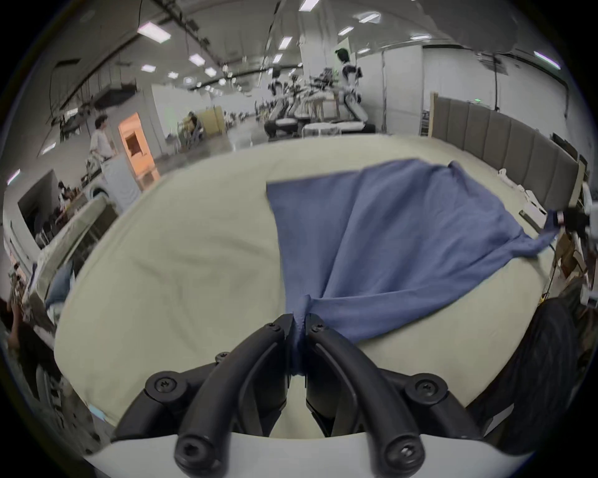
(1) Tell me the distance between the surface at (x=373, y=101) and the surface at (x=439, y=302).
Solution: Best guess: 422.1 centimeters.
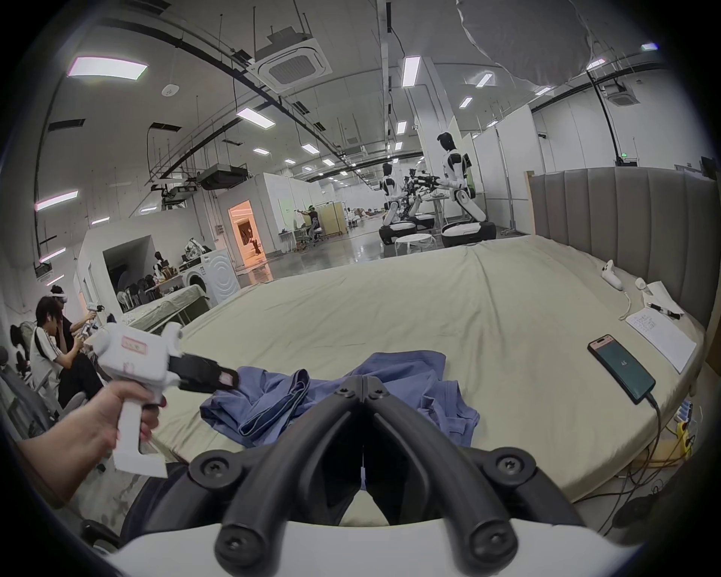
(2) Tell me the distance between the surface at (x=180, y=246) and the surface at (x=527, y=333).
Solution: Best guess: 839.3 centimeters.
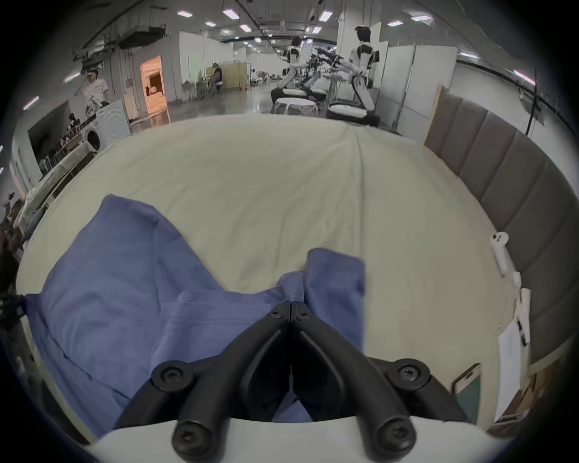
(3) Tell me the distance between the surface at (x=349, y=167) and the surface at (x=276, y=110).
Solution: Best guess: 114.6 centimeters.
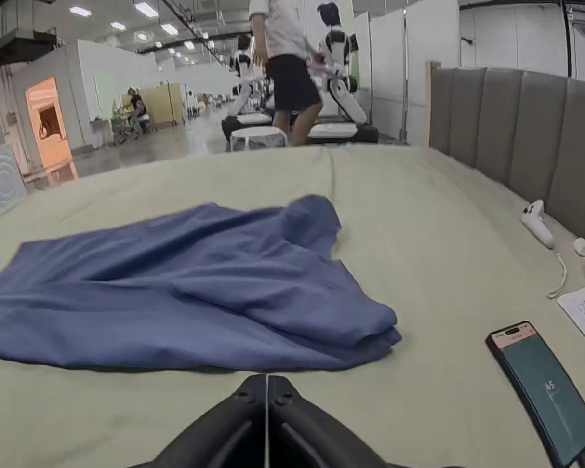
(4) Tell me the distance between the surface at (x=144, y=247) and the surface at (x=124, y=113).
Solution: Best guess: 777.0 centimeters.
